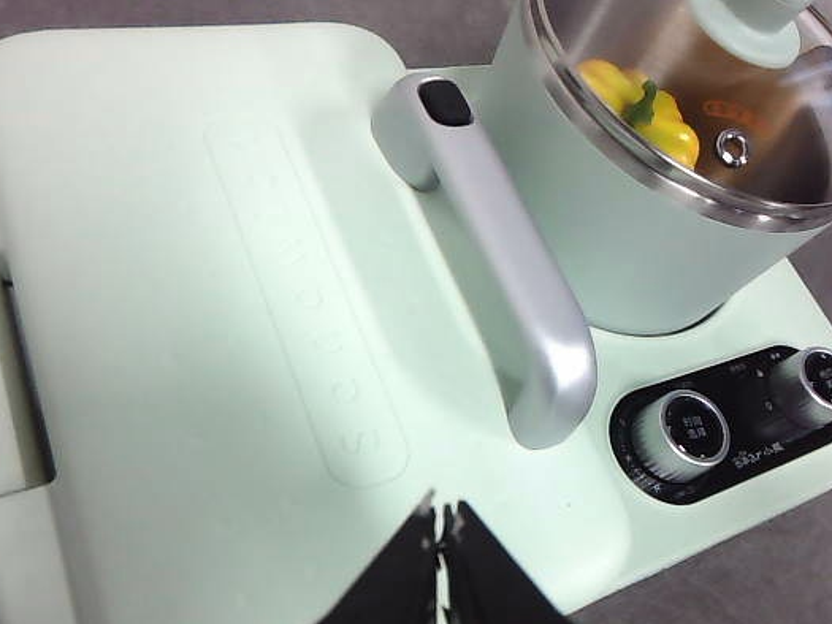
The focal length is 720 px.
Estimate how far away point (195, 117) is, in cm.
26.5
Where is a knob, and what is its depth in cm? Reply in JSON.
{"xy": [679, 433], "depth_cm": 28.2}
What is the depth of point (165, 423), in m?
0.211
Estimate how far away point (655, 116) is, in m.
0.314
